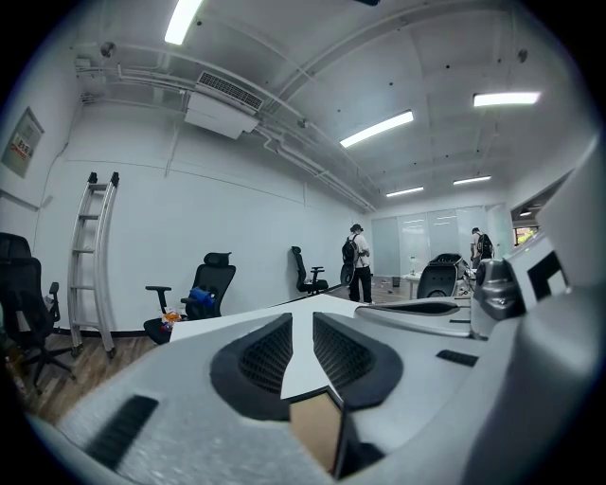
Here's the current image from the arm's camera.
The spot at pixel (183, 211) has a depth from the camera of 156 cm.
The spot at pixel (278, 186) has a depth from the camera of 276 cm.
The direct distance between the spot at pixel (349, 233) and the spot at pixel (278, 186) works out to 294 cm.
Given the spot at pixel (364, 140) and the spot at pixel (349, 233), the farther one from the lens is the spot at pixel (349, 233).
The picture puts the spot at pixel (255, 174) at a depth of 239 cm.
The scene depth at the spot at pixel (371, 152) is 334 cm.
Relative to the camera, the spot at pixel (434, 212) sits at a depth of 393 cm.
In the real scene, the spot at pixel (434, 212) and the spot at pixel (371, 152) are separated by 314 cm, point to point.
